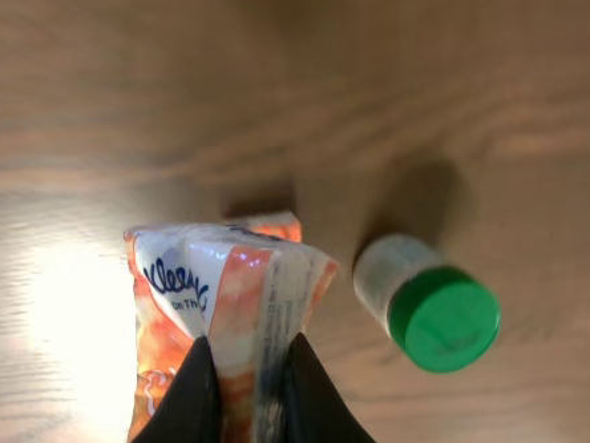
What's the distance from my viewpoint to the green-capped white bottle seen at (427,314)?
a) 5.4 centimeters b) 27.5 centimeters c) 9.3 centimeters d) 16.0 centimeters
b) 27.5 centimeters
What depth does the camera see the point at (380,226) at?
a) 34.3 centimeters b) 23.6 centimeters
a) 34.3 centimeters
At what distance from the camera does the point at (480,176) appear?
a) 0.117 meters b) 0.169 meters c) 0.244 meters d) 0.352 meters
d) 0.352 meters
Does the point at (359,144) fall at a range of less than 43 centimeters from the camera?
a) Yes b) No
a) Yes
